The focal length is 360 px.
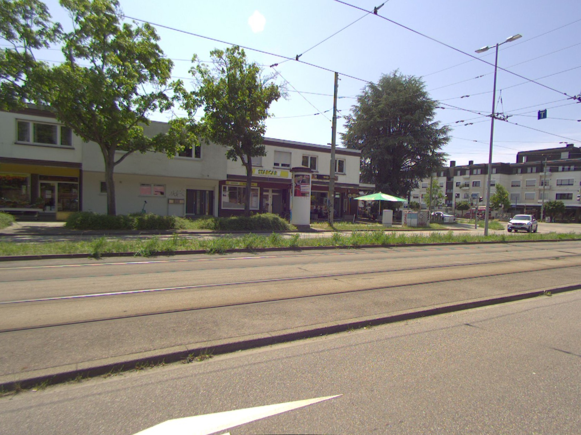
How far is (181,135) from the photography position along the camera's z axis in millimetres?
17906

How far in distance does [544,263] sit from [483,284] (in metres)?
4.89

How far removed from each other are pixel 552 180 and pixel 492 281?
274ft

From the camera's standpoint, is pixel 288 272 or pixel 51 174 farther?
pixel 51 174

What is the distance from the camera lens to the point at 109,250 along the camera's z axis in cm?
944

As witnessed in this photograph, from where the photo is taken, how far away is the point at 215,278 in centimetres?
714

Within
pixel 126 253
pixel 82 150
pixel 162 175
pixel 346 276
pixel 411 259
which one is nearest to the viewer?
pixel 346 276

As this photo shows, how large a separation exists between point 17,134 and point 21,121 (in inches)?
32.3

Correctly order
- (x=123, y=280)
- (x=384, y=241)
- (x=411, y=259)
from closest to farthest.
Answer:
(x=123, y=280) → (x=411, y=259) → (x=384, y=241)

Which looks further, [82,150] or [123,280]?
[82,150]

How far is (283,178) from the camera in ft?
104

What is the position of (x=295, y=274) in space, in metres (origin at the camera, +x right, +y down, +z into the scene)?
(0.10, 1.22, 7.98)

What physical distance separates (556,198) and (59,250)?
276 ft

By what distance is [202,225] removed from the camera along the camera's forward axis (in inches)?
815

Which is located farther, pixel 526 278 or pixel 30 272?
pixel 526 278

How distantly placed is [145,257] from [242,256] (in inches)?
98.7

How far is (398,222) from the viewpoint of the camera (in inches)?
1307

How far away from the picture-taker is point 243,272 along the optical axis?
25.6 feet

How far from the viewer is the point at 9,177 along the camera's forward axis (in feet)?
79.3

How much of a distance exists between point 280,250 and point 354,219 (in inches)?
923

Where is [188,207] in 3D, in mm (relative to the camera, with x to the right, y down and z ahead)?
(-8535, -797, 30089)

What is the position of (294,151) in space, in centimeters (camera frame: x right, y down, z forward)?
(39, -573, 3225)

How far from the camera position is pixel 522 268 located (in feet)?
31.9
